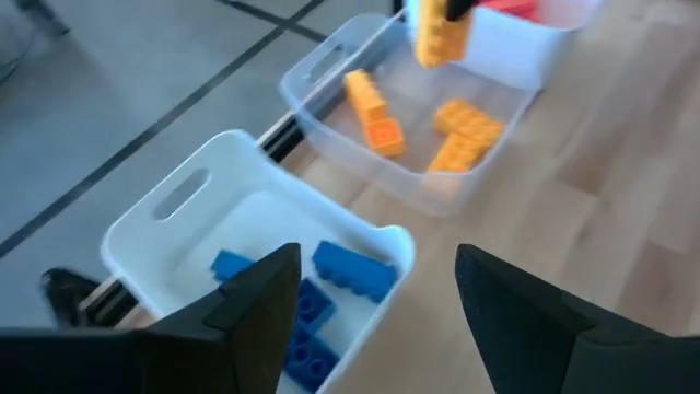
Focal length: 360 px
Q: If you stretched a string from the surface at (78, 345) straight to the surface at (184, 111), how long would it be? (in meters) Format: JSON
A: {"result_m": 2.0}
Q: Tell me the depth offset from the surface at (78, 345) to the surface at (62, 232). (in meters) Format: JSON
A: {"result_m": 1.4}
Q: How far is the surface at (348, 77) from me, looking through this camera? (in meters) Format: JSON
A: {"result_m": 0.4}
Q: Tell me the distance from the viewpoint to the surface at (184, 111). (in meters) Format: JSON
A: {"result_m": 1.8}
